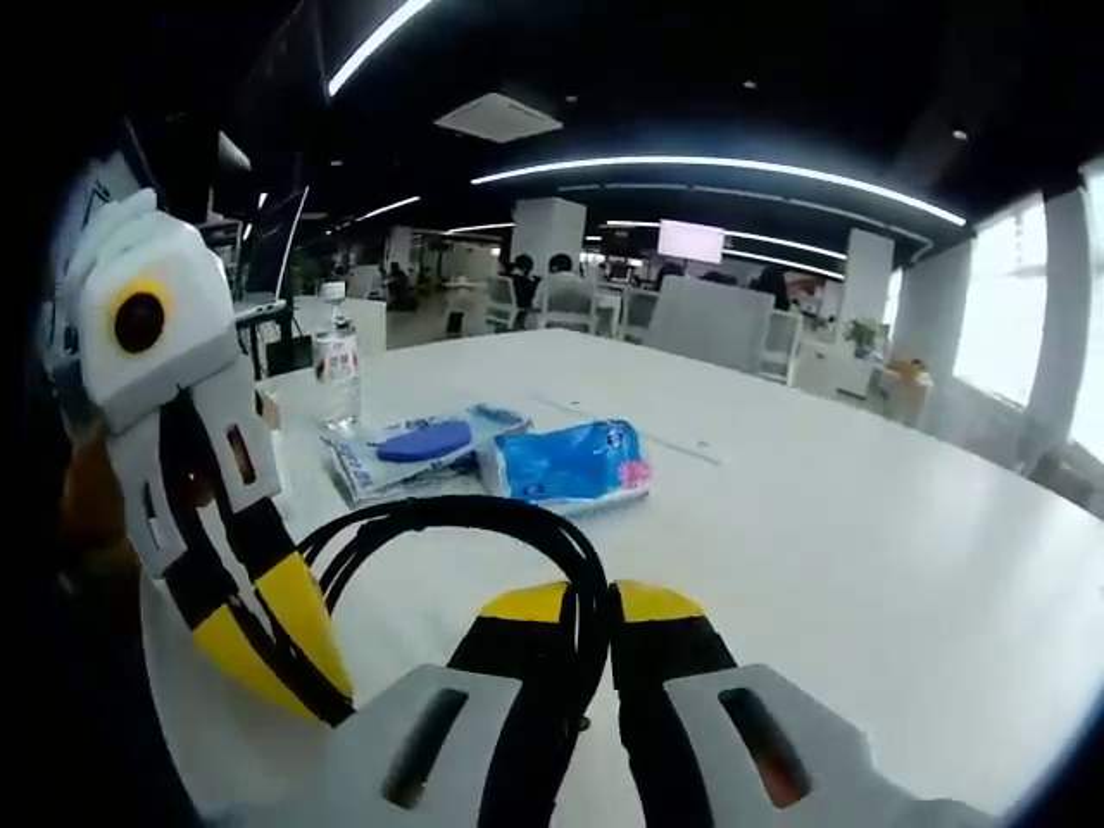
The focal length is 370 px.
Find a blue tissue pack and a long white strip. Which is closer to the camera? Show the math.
Blue tissue pack: at (589, 466), depth ≈ 30.3 cm
Long white strip: at (623, 159), depth ≈ 343.0 cm
Compare the depths: 30.3 < 343.0
Closer to the camera: blue tissue pack
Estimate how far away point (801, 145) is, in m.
2.31
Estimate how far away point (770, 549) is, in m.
0.28
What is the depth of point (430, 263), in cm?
484.7
